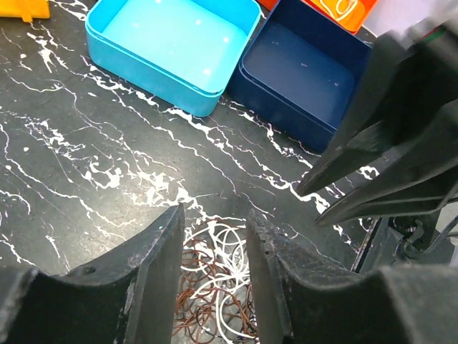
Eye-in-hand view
(1) The dark blue tray at (298, 73) is on the left or the right of the end effector?
Solution: right
(2) What's the distance between the gripper's fingertips and the light blue tray at (169, 43)? A rough figure will do.
Solution: 369 mm
